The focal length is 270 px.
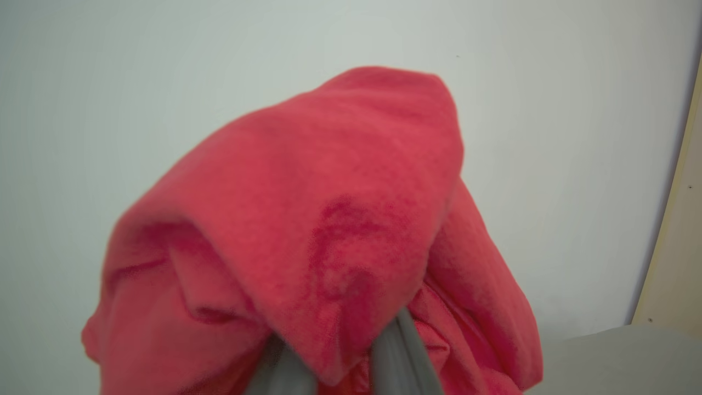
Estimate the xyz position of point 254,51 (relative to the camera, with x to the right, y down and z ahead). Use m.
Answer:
(-0.175, -0.310, 0.495)

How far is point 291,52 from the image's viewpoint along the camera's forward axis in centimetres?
50.9

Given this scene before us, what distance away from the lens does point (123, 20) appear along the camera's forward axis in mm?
440

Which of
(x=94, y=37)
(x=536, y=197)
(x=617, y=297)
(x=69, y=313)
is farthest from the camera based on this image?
(x=617, y=297)

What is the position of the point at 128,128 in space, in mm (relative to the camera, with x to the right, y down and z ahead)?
(-396, -162, 475)

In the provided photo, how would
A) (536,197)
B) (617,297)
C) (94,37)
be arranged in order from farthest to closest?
(617,297) → (536,197) → (94,37)

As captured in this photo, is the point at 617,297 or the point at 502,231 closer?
the point at 502,231

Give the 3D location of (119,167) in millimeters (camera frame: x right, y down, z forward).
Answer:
(-421, -92, 484)

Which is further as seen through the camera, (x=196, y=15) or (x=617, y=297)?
(x=617, y=297)

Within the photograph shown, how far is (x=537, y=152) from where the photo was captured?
2.127ft

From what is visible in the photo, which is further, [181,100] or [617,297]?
[617,297]

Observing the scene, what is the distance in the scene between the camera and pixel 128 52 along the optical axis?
452 mm

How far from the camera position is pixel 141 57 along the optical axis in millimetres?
458

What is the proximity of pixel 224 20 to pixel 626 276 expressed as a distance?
4.277 ft

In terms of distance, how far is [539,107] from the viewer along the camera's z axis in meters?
0.626

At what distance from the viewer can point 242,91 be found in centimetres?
50.5

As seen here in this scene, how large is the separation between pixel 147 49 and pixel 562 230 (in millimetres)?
1031

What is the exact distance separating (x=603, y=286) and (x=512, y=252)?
1.354ft

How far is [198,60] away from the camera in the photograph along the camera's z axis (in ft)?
1.569

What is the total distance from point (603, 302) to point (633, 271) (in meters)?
0.148

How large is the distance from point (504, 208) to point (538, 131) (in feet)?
0.661

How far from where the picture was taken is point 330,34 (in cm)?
51.5

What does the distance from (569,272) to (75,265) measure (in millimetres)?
1199
